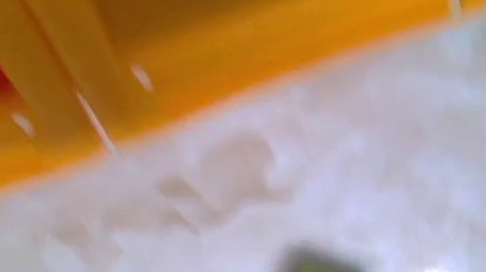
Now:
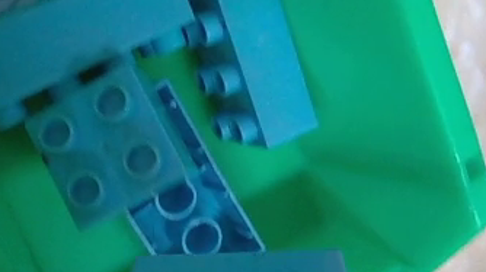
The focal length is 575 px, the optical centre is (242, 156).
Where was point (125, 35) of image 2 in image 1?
out of view
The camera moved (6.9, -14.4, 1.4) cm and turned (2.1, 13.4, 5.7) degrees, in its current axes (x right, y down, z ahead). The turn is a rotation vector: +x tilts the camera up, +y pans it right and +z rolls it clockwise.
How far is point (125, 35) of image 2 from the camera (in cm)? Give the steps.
In image 1: out of view, so can't triangulate
Depth: about 15.1 cm
